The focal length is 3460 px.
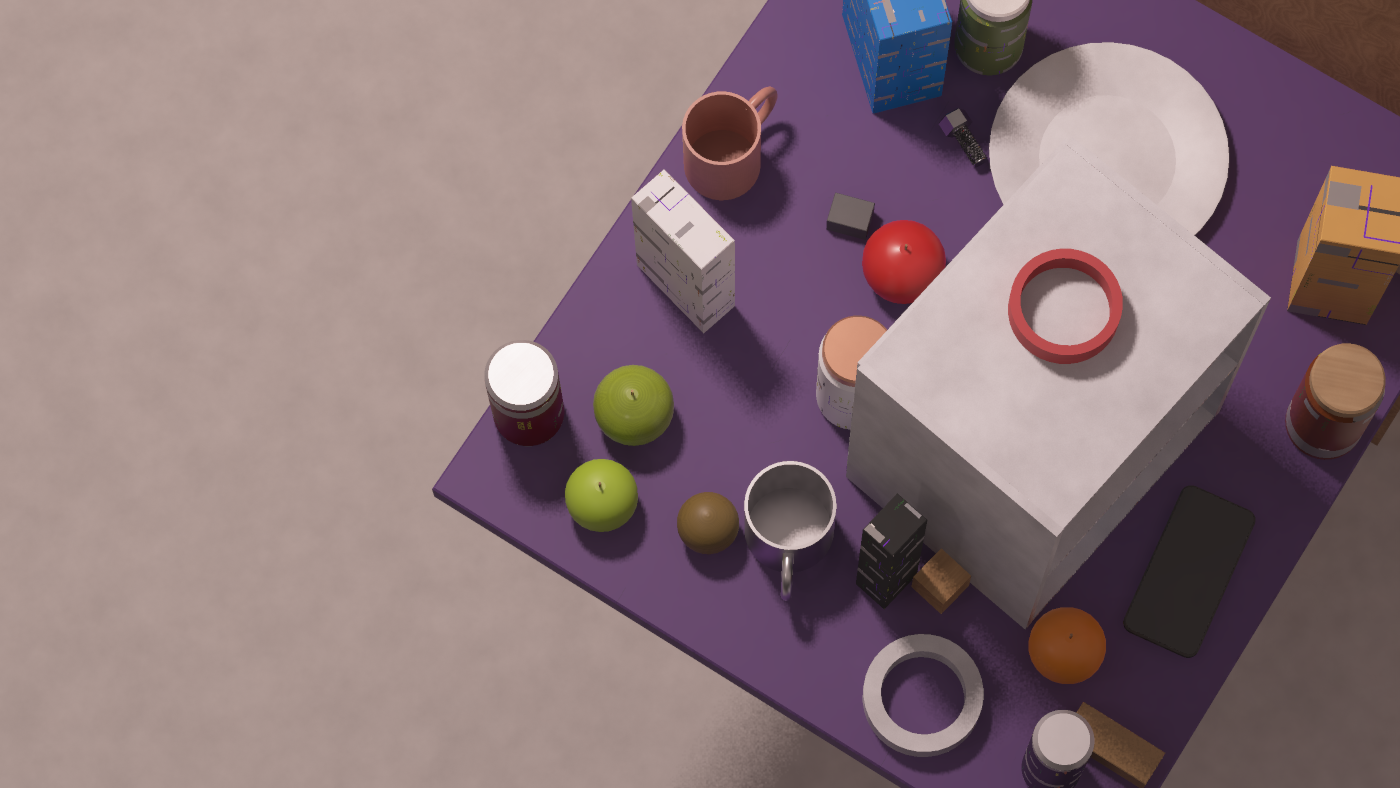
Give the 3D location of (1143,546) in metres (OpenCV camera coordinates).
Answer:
(0.404, 0.139, 3.155)

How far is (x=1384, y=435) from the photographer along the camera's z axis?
159.89 inches

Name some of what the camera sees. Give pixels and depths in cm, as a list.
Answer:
- jar (1335, 401): 304.4 cm

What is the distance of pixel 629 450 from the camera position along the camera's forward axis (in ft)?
10.46

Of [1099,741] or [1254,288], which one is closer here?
[1254,288]

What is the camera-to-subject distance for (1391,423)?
13.338ft

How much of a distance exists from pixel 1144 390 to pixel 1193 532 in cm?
33.1

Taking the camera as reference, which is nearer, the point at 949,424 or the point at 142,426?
the point at 949,424

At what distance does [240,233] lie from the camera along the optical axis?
415.2cm

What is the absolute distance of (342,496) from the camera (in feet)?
13.30

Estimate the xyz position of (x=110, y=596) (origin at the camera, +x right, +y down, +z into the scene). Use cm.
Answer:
(-68.5, 23.5, 402.2)

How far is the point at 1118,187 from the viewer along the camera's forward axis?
2.91 metres

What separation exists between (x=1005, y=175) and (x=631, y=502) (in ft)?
1.57

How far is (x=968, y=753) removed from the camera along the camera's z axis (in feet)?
10.17

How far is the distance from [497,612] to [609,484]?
36.40 inches

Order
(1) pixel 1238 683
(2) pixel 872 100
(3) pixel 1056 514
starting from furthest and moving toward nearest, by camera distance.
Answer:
(1) pixel 1238 683
(2) pixel 872 100
(3) pixel 1056 514

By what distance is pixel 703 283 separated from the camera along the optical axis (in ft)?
10.13

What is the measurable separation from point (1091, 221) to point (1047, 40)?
44.6cm
